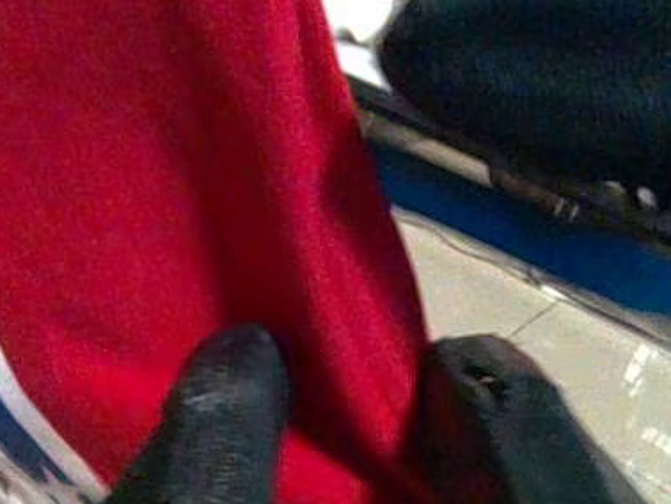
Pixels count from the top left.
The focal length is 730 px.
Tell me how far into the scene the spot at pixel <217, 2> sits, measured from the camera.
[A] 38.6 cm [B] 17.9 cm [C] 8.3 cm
C
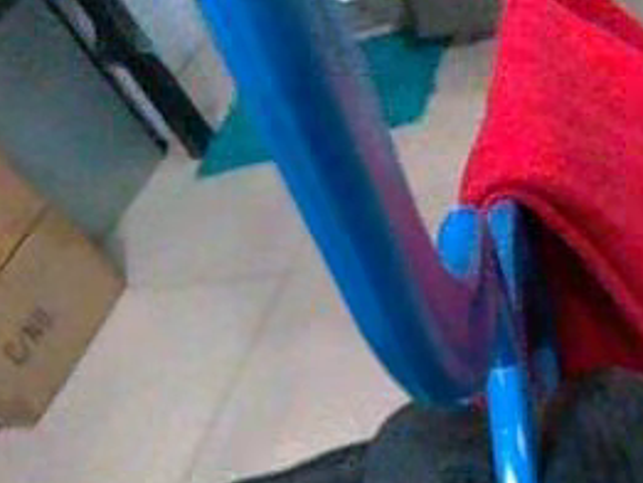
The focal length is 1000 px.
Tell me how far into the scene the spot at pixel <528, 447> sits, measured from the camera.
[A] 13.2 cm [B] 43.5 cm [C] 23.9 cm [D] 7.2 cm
D
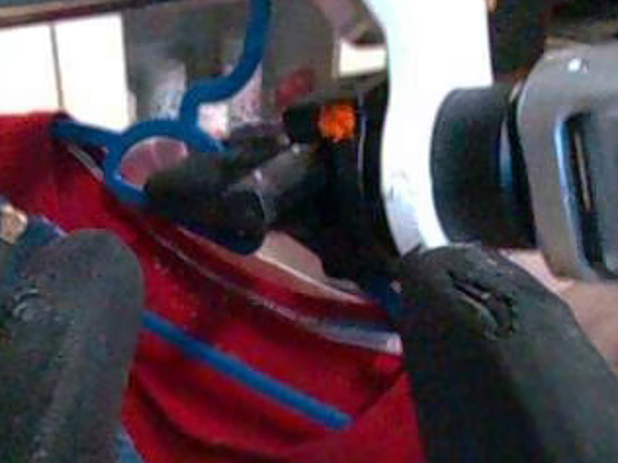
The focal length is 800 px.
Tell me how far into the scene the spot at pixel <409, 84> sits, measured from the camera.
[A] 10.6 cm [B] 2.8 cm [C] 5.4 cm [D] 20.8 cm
D
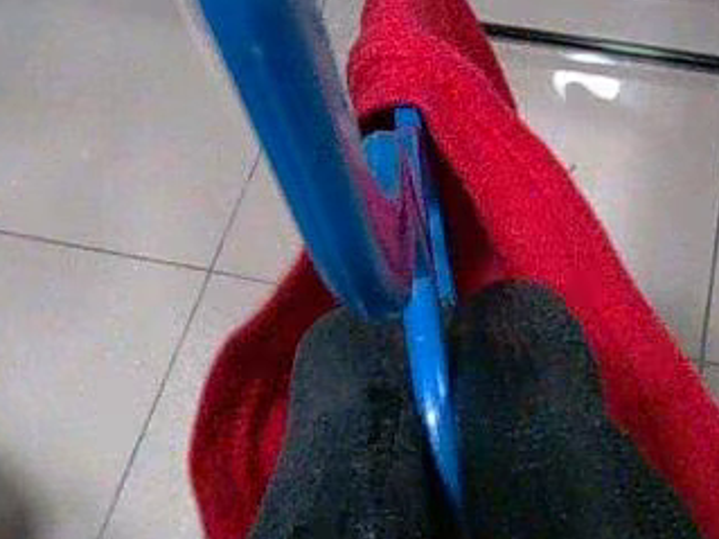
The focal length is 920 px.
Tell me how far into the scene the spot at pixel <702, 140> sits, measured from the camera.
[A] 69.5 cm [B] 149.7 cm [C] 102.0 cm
C
